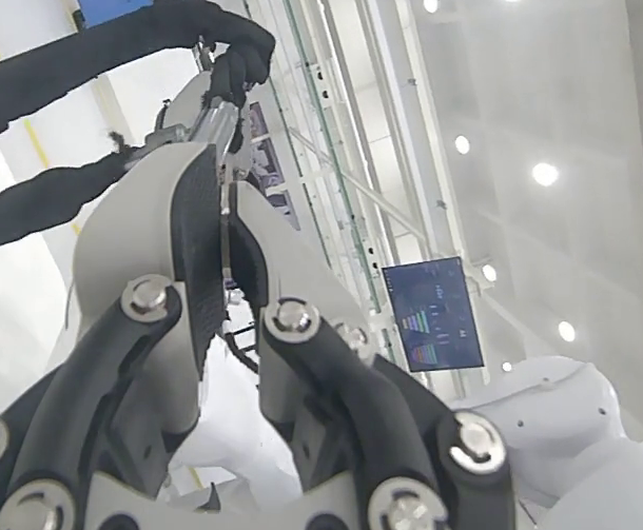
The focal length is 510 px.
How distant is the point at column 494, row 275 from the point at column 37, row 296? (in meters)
around 6.70 m
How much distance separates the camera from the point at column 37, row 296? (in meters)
around 0.55 m
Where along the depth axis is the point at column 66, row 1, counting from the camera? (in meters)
around 3.87 m
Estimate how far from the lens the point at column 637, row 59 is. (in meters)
around 5.35 m
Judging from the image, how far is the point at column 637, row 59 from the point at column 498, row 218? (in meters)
around 2.19 m
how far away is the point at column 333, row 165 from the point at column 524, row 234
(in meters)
around 2.42 m
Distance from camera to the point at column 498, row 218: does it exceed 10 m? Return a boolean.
false
